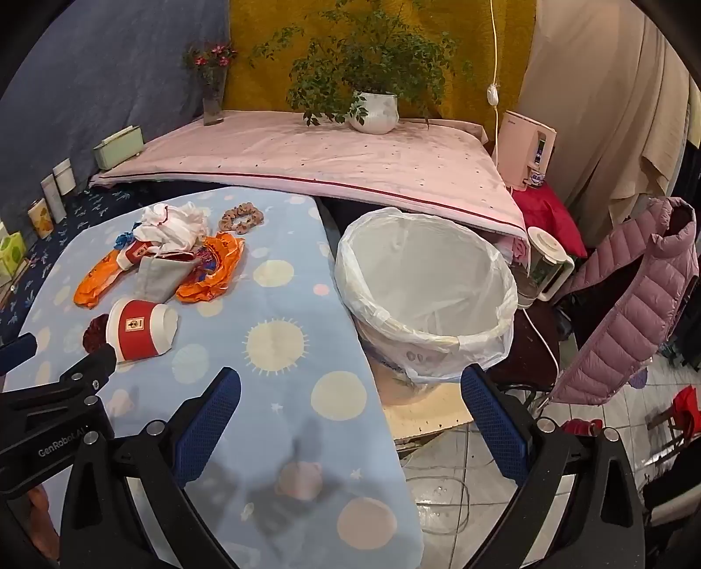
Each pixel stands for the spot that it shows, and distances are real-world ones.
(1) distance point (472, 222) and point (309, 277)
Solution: Roughly 30.0 centimetres.
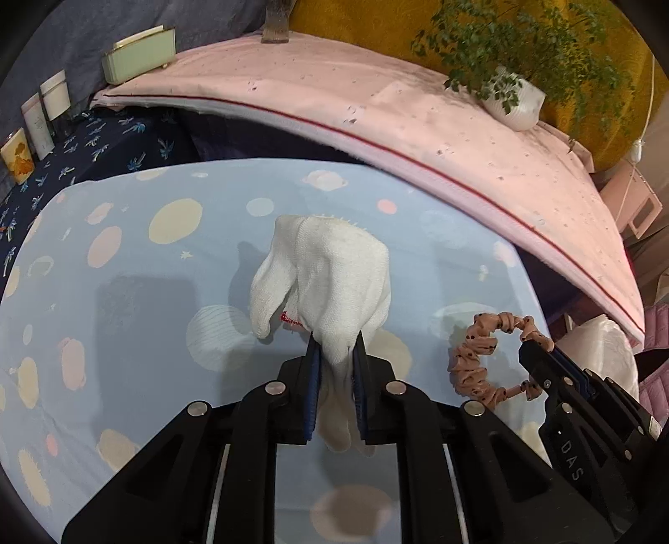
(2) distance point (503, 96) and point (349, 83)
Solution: Roughly 35.2 centimetres.
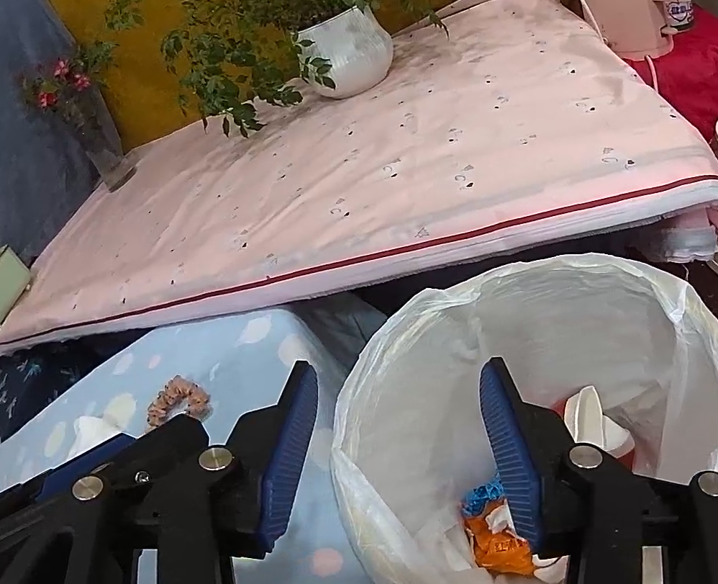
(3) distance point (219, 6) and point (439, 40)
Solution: Roughly 39.8 centimetres.
